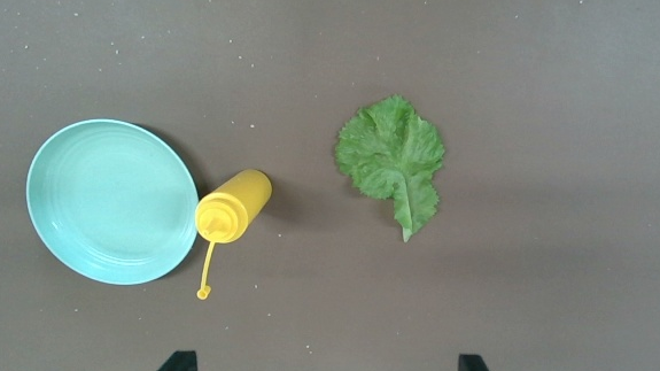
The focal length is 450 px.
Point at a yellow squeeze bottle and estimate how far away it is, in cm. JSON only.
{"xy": [234, 206], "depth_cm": 39.3}
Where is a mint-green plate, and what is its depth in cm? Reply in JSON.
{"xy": [109, 201], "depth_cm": 53.0}
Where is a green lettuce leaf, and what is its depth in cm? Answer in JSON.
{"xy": [393, 154], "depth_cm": 51.9}
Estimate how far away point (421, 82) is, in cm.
50.8
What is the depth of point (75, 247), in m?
0.535
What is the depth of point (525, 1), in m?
0.487
